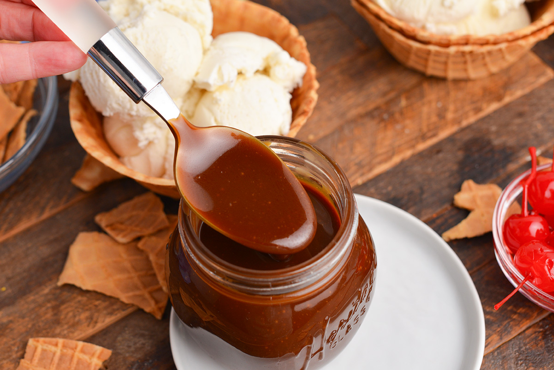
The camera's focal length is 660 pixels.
**Question:** Quick question, how long is the butterscotch sauce on spoon, in cm? Answer in a sentence.
**Answer:** It's 6.7 centimeters long.

**Question:** I need the width of the butterscotch sauce on spoon. [cm] Answer in a sentence.
**Answer:** I'd say 3.5 centimeters.

**Question:** Does a 10 centimeters opening suffice to grasp the vanilla ice cream scoop seen at [159, 52] across its width? Return a boolean.
**Answer:** True

**Question:** the jar mouth how wide
[cm] Tell me briefly.
**Answer:** Roughly 5.8 centimeters.

**Question:** How long is the maraschino cherry seen at [526, 219], in cm? Tell me briefly.
**Answer:** Maybe 4.6 centimeters.

**Question:** Of the two, the butterscotch sauce on spoon and the maraschino cherry seen at [526, 219], which is closest to the camera? Answer in a sentence.
**Answer:** Pretty sure it's the butterscotch sauce on spoon.

